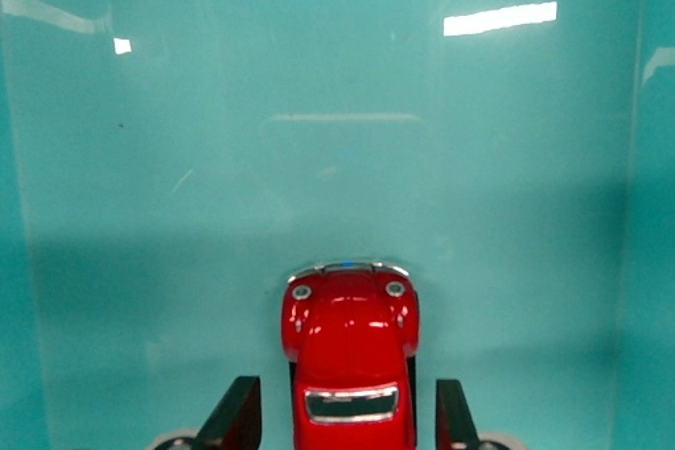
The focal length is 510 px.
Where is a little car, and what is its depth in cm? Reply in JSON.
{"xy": [350, 314], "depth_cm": 16.2}
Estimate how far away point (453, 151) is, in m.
0.180
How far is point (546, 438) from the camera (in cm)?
20.4
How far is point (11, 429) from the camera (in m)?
0.174
